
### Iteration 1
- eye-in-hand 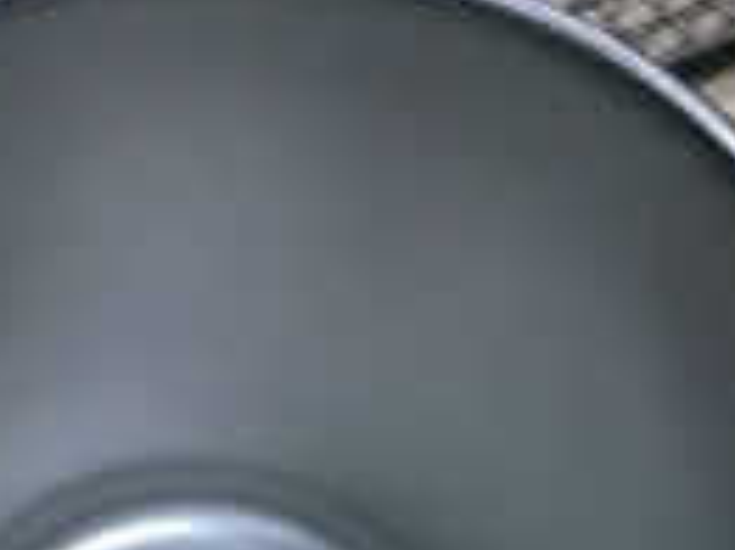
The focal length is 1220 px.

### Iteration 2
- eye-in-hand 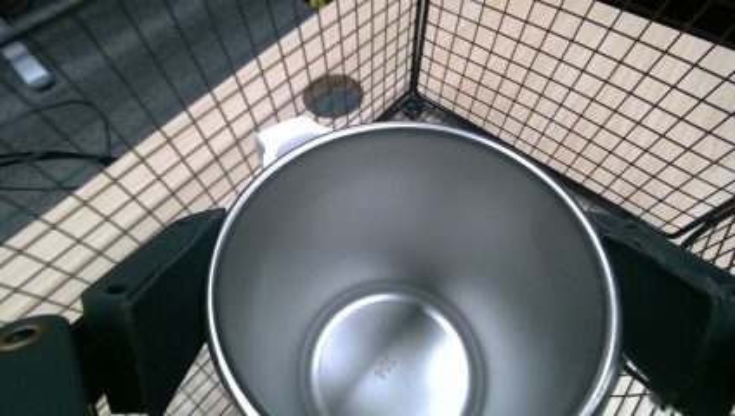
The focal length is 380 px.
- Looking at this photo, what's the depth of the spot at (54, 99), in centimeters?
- 119.0 cm
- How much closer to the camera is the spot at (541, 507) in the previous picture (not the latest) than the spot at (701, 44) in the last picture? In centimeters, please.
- 23.8 cm
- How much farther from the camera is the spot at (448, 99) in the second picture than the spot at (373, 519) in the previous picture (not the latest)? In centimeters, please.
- 17.6 cm
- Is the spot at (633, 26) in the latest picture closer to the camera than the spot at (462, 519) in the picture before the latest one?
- no
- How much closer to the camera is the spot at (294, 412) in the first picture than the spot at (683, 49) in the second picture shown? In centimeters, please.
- 22.6 cm
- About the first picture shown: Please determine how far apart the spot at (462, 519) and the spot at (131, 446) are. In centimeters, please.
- 3.0 cm
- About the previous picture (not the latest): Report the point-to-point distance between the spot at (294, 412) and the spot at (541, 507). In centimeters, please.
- 2.3 cm
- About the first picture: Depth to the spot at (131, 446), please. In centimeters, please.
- 11.1 cm
